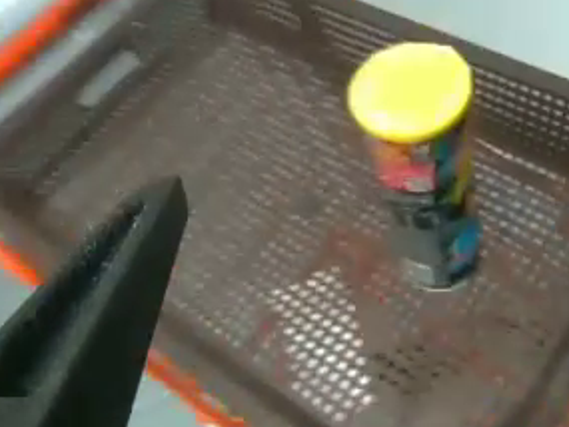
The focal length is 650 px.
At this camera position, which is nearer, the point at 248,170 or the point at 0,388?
the point at 0,388

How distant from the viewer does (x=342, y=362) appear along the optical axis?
1.808 ft

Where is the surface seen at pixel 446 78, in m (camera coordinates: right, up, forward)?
(0.097, 0.081, 0.389)

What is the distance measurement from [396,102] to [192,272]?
0.313 meters

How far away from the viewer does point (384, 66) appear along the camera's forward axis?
1.339ft

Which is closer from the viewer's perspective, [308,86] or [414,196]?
[414,196]

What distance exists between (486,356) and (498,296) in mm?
52

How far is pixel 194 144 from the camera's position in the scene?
0.702 m

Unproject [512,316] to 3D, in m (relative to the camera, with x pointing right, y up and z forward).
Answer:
(0.185, -0.083, 0.520)

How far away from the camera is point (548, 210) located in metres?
0.549

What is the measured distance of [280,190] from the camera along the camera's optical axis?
0.646m

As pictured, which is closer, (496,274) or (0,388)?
(0,388)

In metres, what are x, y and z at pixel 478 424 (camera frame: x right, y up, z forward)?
(0.148, -0.161, 0.491)

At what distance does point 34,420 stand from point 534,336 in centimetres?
48.6

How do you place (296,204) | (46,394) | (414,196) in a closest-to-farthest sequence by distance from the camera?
(46,394), (414,196), (296,204)

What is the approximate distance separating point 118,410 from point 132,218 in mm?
33

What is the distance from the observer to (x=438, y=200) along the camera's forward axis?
43.8cm

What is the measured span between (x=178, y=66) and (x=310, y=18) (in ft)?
0.553

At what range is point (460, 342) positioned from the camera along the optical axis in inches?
20.70

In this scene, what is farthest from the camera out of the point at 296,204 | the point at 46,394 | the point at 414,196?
the point at 296,204

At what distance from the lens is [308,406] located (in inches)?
21.35

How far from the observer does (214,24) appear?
757mm

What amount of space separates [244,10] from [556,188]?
0.372 meters
